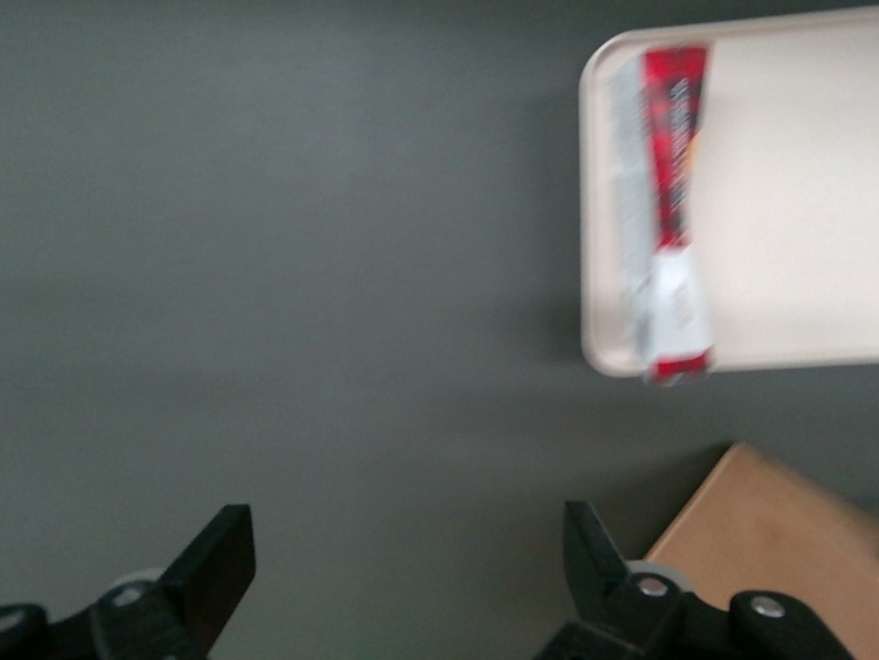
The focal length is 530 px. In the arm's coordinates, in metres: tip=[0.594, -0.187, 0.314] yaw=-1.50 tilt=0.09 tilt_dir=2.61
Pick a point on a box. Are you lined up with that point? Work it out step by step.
Box: at (669, 220)
Where the gripper would land: (445, 312)
Offset right in the image: about 0.146 m
Offset up in the image: about 0.081 m
Image right, in the arm's axes = (cos(yaw), sin(yaw)) = (cos(-1.50), sin(-1.50)) = (0.071, -0.997)
Image up, in the arm's axes = (-sin(yaw), cos(yaw)) = (0.997, 0.071)
Move = offset right * image right + offset up * image up = 0.146 * (0.071, -0.997) + 0.081 * (0.997, 0.071) = (0.091, -0.140) m
Target = tip + move = (0.594, -0.187) + (0.091, -0.140) = (0.685, -0.327) m
Distance to move = sqrt(0.091^2 + (-0.140)^2) = 0.167 m
Lined up (within 0.02 m)? 0.167 >= 0.02, so no
